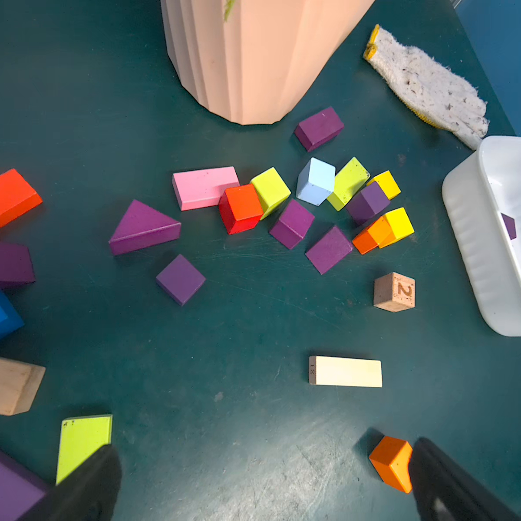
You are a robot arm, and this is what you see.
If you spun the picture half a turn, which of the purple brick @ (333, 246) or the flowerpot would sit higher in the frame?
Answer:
The purple brick
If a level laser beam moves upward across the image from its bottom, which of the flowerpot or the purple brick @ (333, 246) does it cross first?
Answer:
The purple brick
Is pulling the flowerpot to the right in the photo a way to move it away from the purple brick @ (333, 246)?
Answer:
No
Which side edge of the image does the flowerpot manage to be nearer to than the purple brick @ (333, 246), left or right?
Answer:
Left
